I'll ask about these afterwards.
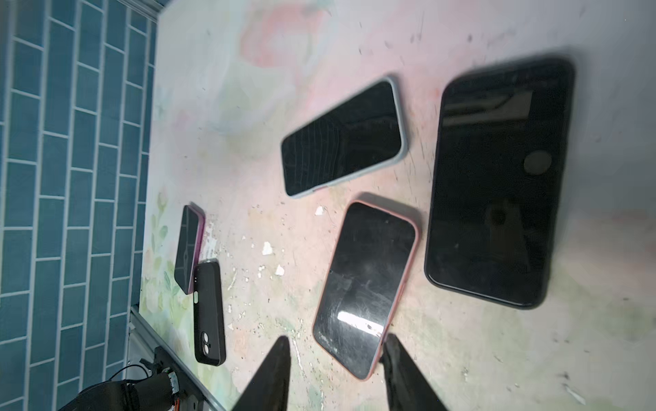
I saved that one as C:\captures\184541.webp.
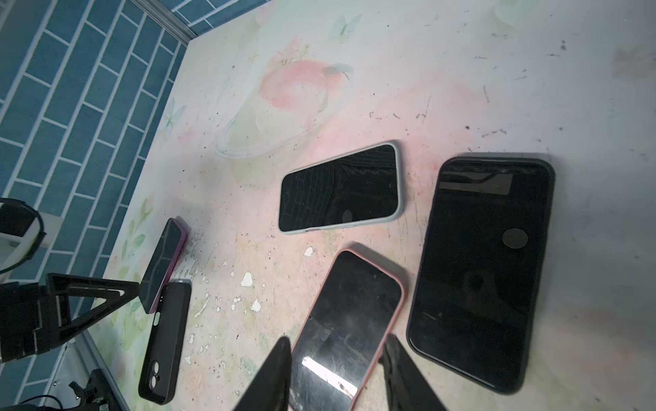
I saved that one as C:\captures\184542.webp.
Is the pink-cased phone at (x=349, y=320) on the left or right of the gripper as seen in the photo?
Right
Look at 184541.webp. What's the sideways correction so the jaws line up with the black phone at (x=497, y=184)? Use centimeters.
Right: 11.4cm
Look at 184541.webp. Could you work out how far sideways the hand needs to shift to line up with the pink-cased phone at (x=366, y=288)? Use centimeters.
Right: 3.2cm
